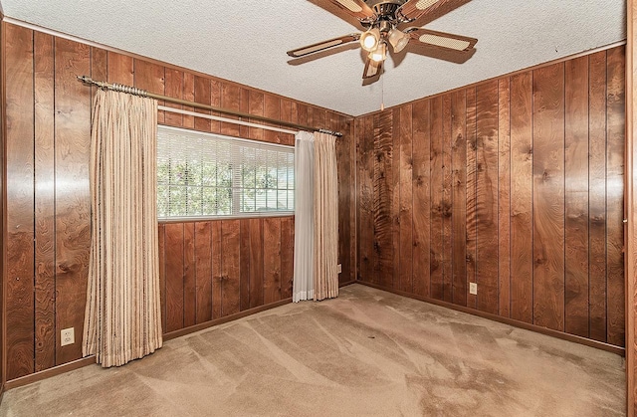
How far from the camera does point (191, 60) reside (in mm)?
2590

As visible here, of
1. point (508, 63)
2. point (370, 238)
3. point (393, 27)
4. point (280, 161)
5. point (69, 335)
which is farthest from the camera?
point (370, 238)

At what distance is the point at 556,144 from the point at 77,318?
418cm

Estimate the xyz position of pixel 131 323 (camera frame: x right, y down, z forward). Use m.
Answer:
(-1.43, 0.89, 2.29)

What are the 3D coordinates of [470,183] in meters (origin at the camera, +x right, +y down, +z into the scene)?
(1.63, -0.27, 3.20)

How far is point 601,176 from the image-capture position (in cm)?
243

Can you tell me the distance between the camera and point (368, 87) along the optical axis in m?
3.24

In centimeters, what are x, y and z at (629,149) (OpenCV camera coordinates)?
(127, -24, 122)

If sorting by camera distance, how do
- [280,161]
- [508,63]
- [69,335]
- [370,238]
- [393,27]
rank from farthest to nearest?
1. [370,238]
2. [280,161]
3. [508,63]
4. [69,335]
5. [393,27]

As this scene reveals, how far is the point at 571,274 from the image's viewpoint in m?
2.59

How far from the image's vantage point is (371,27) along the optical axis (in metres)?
1.65

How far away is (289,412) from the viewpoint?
1.77 metres

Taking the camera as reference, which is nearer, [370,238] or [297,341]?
[297,341]

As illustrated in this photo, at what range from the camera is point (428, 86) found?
3.20m

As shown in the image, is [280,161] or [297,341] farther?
[280,161]

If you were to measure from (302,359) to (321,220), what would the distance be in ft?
5.53

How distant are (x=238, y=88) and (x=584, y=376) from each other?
12.4 feet

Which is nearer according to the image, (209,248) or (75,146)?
(75,146)

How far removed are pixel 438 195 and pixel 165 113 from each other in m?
2.95

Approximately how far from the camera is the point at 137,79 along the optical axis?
2.51 meters

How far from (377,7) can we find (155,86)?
2.03m

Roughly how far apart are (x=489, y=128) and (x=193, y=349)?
3.47 metres

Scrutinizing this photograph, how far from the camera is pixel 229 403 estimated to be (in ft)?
6.07
